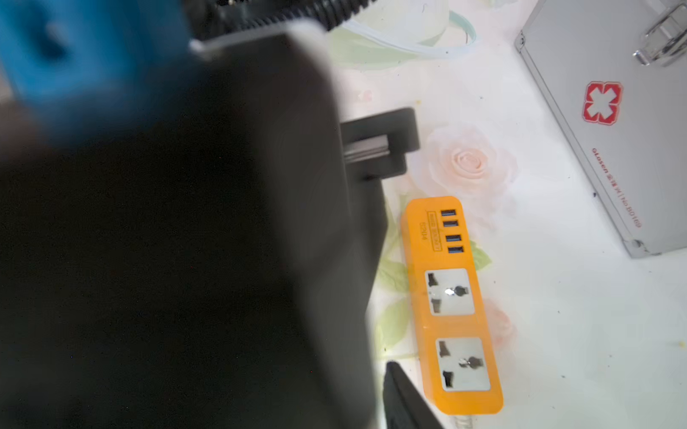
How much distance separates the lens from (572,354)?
0.830 feet

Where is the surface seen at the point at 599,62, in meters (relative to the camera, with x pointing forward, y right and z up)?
(0.270, 0.224, 0.125)

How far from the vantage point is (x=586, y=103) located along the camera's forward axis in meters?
0.289

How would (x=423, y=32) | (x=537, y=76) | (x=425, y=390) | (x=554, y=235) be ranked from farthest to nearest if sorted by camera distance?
(x=423, y=32)
(x=537, y=76)
(x=554, y=235)
(x=425, y=390)

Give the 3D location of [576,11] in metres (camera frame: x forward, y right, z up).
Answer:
(0.282, 0.215, 0.177)

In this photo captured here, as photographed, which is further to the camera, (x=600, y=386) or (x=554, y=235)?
(x=554, y=235)

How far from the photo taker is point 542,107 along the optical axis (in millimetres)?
325

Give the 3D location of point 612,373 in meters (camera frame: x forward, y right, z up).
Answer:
(0.249, 0.214, -0.119)

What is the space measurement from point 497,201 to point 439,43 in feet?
0.647

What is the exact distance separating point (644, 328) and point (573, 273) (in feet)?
0.198

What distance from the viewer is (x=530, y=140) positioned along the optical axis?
313 millimetres

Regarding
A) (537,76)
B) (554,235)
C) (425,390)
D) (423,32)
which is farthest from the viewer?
(423,32)

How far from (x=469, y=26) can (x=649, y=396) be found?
1.240 ft

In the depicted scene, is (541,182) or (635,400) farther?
(541,182)

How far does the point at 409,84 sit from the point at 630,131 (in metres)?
0.197

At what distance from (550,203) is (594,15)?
15.6 centimetres

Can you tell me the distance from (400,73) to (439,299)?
0.246 metres

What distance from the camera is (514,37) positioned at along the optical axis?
35.7cm

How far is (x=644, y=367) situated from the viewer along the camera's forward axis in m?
0.250

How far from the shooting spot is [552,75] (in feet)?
1.059

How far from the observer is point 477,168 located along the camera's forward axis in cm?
30.5

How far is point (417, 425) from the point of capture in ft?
0.226
